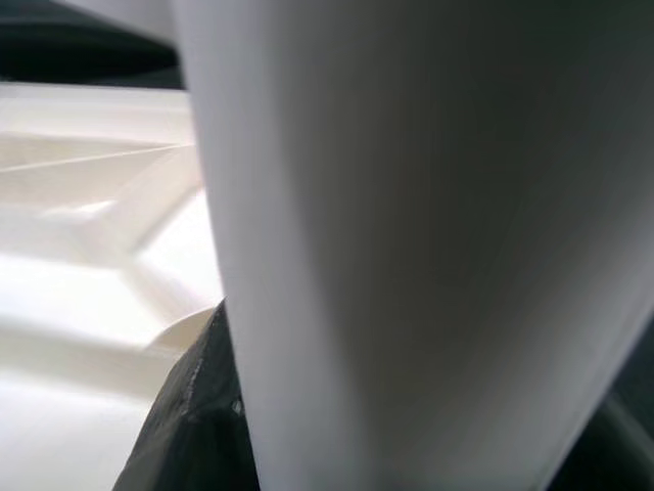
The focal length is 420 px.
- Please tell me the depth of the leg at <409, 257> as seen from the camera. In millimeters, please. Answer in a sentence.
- The leg at <409, 257> appears at a camera distance of 51 millimeters.
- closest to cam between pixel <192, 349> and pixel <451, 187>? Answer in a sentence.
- In the comparison between pixel <192, 349> and pixel <451, 187>, the closer to the camera is pixel <451, 187>.
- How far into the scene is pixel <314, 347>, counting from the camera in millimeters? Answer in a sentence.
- From the viewpoint of this photo, pixel <314, 347> is 59 millimeters away.
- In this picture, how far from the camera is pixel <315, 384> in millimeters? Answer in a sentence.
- The estimated depth of pixel <315, 384> from the camera is 60 millimeters.
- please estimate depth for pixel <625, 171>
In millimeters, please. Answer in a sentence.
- Relative to the camera, pixel <625, 171> sits at a depth of 47 millimeters.
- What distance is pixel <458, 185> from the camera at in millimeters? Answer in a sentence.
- In camera coordinates, pixel <458, 185> has a depth of 47 millimeters.
